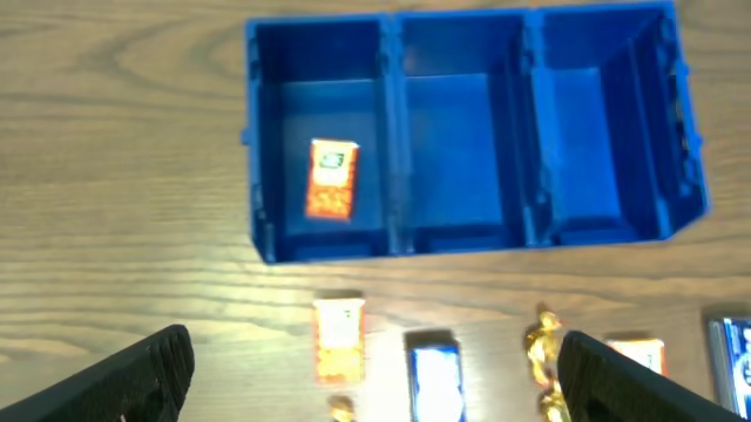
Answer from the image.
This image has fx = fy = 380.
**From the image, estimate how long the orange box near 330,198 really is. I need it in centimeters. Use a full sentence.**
A ruler laid along the orange box near 330,198 would read about 6.3 centimeters.

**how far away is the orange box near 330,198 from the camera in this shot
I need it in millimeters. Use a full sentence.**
The depth of the orange box near 330,198 is 300 millimeters.

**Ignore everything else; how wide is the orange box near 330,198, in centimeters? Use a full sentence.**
The orange box near 330,198 has a width of 3.5 centimeters.

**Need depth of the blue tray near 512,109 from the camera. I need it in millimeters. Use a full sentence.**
The camera sees the blue tray near 512,109 at a depth of 290 millimeters.

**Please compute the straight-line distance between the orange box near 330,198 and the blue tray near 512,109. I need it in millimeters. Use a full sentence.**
The estimated distance from the blue tray near 512,109 to the orange box near 330,198 is 156 millimeters.

